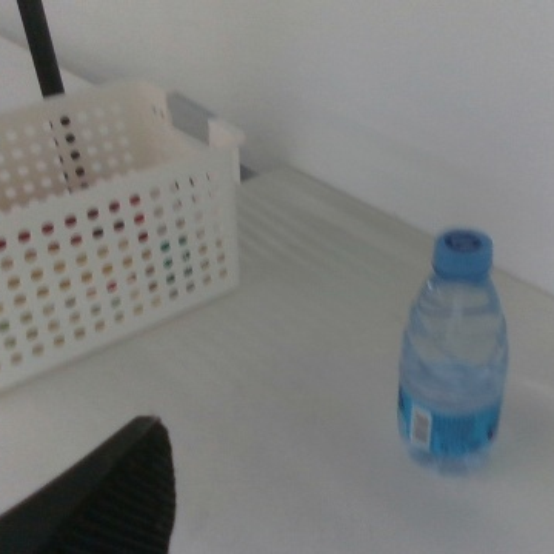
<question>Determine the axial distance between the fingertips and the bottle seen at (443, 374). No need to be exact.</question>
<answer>25 cm ahead.</answer>
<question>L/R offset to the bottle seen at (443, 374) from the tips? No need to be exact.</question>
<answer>Just about 5 cm right.</answer>
